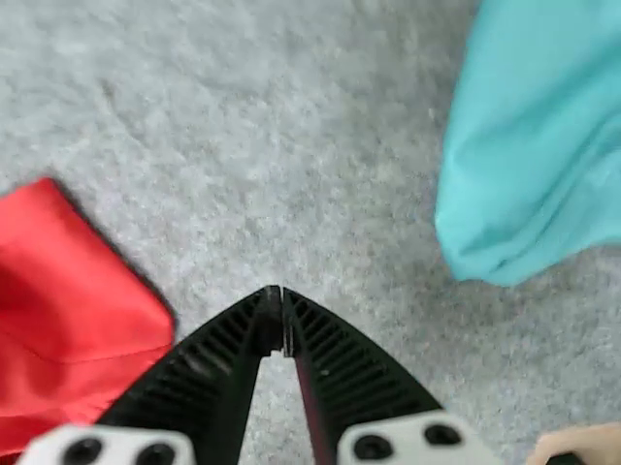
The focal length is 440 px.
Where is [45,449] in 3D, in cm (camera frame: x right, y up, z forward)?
(-4.1, -3.6, 7.1)

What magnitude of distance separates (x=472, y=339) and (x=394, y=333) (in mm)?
39

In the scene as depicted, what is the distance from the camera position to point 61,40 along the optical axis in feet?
0.58

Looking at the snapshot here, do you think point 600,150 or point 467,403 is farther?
point 467,403

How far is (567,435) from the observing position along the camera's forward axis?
0.24 m

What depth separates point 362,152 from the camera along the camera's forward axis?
0.628 feet

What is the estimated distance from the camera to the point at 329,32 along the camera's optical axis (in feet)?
0.57

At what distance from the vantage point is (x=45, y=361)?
0.645 feet

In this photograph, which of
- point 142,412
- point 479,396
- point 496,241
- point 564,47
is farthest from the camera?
point 479,396

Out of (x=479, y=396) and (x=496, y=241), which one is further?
(x=479, y=396)

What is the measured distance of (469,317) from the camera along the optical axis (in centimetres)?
22.0

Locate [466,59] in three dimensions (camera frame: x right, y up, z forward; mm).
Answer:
(67, 67, 178)

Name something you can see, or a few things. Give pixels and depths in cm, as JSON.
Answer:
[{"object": "red shirt", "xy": [68, 310], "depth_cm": 21.2}, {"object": "teal shirt", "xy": [534, 145], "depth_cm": 18.5}]

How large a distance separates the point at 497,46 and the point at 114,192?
6.70 inches

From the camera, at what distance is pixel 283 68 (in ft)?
0.59

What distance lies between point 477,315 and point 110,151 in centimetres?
18.9

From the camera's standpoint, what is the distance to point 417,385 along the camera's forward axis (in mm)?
90

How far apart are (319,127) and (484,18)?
2.95 inches
